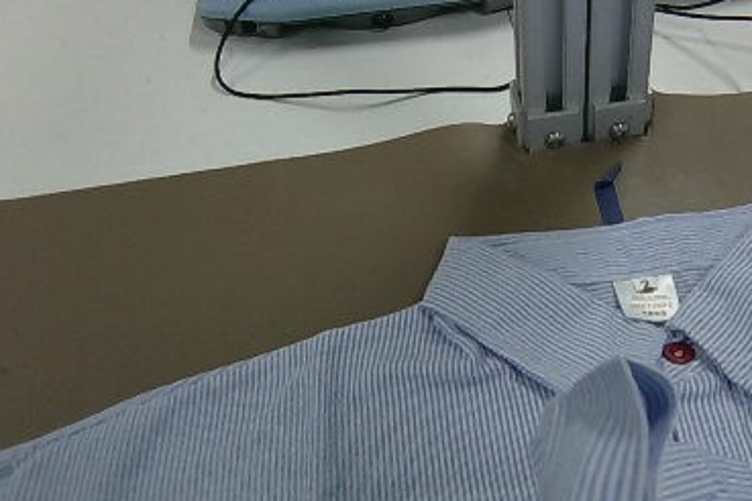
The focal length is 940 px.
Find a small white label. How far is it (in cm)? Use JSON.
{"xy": [647, 298], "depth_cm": 40.6}
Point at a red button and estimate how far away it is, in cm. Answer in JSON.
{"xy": [677, 353], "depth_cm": 38.3}
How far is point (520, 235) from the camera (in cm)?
43.7
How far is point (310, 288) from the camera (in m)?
0.426
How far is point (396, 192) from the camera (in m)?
0.466
